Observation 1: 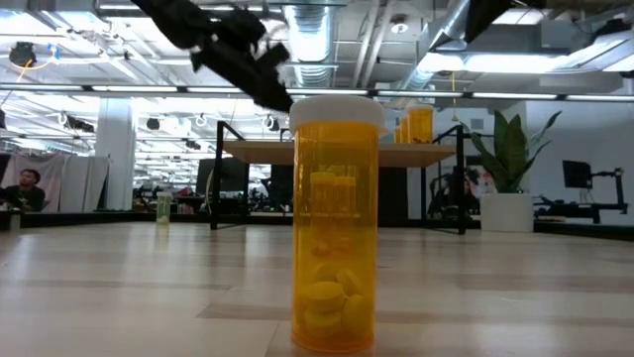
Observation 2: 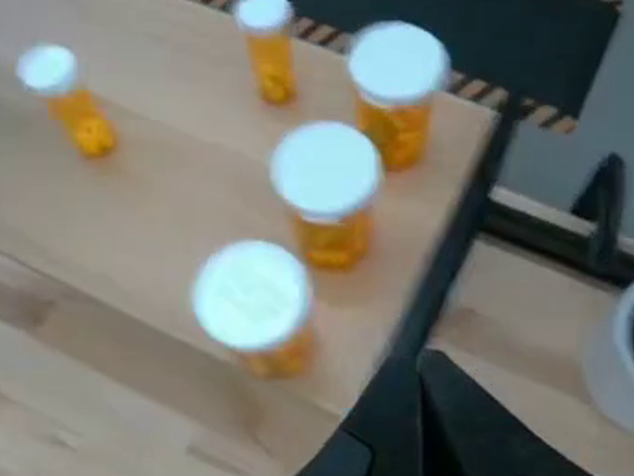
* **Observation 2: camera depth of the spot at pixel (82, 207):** 33.7 cm
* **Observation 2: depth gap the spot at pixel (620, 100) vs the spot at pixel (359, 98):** 123.3 cm
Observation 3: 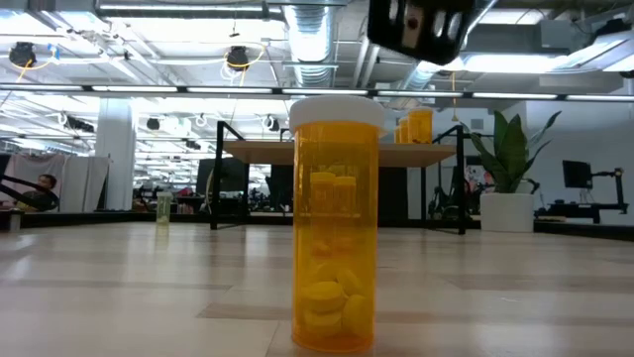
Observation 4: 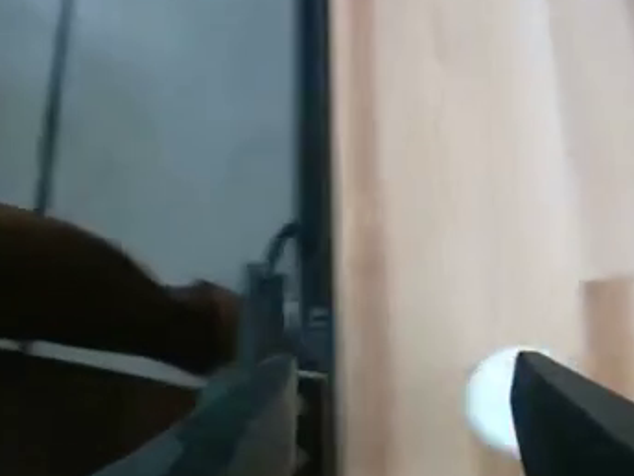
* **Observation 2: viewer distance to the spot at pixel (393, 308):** 29.6 cm
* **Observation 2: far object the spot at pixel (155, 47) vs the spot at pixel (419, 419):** the spot at pixel (155, 47)
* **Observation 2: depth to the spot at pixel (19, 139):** 36.1 cm
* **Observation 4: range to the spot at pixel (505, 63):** 24.2 cm
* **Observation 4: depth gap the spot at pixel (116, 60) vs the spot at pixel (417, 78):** 155.7 cm
